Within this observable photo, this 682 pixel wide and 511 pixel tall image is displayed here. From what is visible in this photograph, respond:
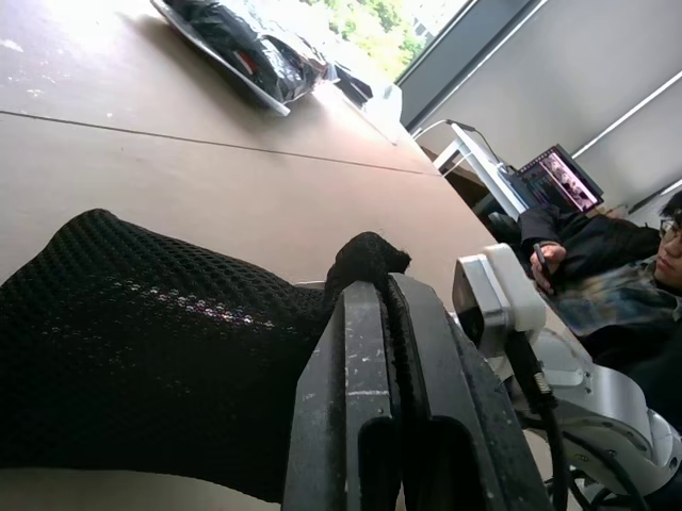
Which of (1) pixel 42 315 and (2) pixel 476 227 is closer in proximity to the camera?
(1) pixel 42 315

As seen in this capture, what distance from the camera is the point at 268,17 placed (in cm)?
41.1

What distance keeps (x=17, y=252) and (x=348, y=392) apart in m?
0.161

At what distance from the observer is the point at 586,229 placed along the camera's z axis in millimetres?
1035

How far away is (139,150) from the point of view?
0.804ft

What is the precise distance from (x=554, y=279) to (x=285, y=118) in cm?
84.3

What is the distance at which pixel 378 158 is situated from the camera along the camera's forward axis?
0.561m

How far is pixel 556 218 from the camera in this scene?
3.566 feet

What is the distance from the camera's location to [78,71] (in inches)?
9.83

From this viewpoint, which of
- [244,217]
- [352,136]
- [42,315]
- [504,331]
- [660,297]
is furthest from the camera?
[660,297]

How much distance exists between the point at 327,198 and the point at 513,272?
0.694 ft

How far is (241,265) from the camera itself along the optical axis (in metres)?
0.132

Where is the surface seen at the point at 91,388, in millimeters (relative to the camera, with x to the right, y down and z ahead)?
(-69, 36, 115)

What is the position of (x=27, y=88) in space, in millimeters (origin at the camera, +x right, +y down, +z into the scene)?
(-162, -89, 214)

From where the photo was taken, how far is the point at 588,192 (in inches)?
52.63

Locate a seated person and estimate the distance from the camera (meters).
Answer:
[606, 256], 0.981 meters

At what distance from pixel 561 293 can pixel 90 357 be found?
106.2cm

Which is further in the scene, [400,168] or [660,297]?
[660,297]
